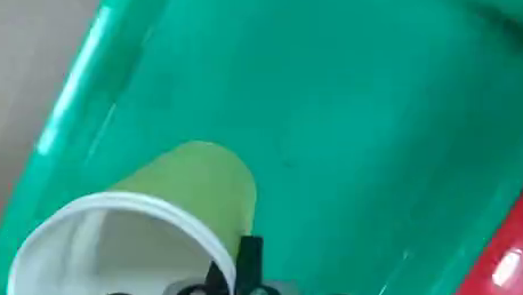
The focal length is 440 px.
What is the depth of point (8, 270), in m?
0.259
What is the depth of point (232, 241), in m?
0.135
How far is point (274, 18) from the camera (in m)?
0.262
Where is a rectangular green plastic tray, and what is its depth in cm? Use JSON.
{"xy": [307, 15], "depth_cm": 26.2}
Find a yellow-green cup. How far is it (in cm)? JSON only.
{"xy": [143, 236], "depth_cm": 17.5}
